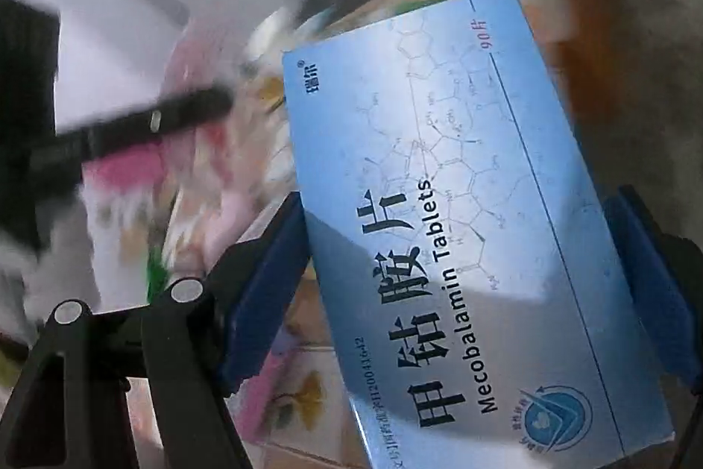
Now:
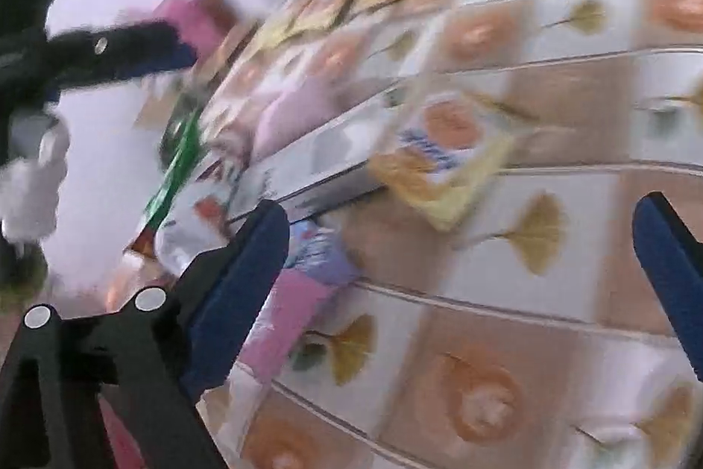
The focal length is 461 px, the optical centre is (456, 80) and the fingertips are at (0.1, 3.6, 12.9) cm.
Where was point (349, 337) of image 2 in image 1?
[306, 392]
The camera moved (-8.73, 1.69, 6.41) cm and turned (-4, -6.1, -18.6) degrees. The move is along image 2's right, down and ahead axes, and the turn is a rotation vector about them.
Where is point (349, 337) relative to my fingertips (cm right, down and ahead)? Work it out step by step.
Same point in image 1: (306, 392)
Lens distortion: too large to triangulate
Estimated depth: about 25.4 cm
Right of the camera: about -6.8 cm
Down from the camera: about 16.3 cm
From the fingertips = (right, down, depth) - fingertips = (-6.8, 16.3, 25.4) - (0.1, 3.6, 12.9) = (-6.9, 12.7, 12.5) cm
Between the fingers? no
